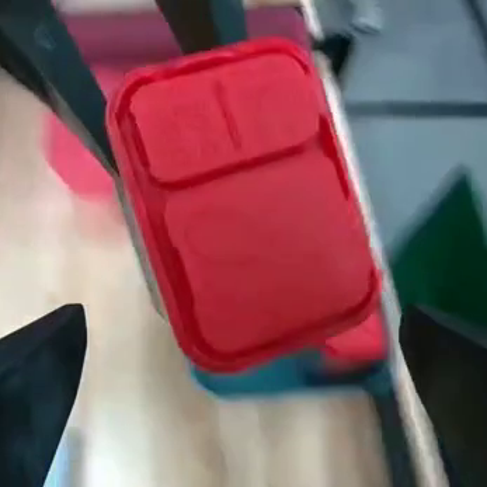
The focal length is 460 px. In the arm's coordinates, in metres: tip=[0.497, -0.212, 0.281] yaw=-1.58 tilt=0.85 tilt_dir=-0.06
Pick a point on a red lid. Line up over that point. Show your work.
Red lid: pixel (242, 197)
Spot straight below the gripper: (255, 328)
Error right in the picture: about -0.006 m
Error up in the picture: about 0.017 m
Picture right, in the arm's axes = (cos(yaw), sin(yaw)) = (cos(-1.58), sin(-1.58)) = (-0.009, -1.000)
Picture up, in the arm's axes = (-sin(yaw), cos(yaw)) = (1.000, -0.009)
Move = error right * picture right + error up * picture up = -0.006 * (-0.009, -1.000) + 0.017 * (1.000, -0.009) = (0.017, 0.006) m
New position = tip + move = (0.497, -0.212) + (0.017, 0.006) = (0.514, -0.206) m
Distance to move = sqrt(0.017^2 + 0.006^2) = 0.018 m
Lined up to begin with (within 0.02 m)? 0.018 < 0.02, so yes
